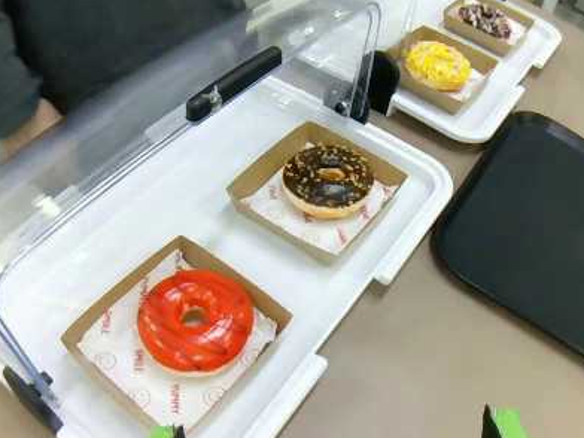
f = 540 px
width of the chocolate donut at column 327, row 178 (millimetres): 92
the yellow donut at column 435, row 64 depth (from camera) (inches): 27.0
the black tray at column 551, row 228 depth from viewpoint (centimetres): 59.0
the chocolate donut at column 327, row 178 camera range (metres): 0.546
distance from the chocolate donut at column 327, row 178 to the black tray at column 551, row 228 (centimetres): 27.5
